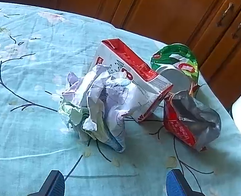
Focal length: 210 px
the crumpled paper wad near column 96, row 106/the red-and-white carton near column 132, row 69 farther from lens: the red-and-white carton
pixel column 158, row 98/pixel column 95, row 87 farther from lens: pixel column 158, row 98
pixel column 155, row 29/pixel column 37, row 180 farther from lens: pixel column 155, row 29
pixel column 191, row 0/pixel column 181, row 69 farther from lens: pixel column 191, row 0
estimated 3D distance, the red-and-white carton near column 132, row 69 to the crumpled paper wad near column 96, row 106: 7 centimetres
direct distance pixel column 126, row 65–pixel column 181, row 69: 12 centimetres
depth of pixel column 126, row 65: 22 centimetres
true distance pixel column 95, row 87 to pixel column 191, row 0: 73 centimetres
